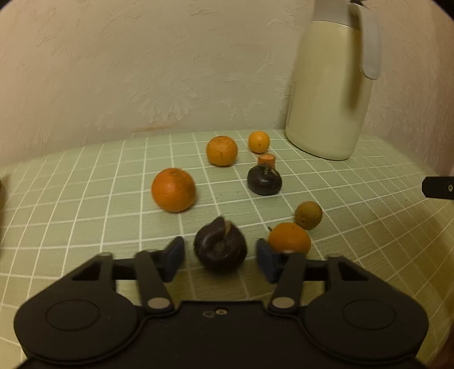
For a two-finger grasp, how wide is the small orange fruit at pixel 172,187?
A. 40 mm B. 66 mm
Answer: A
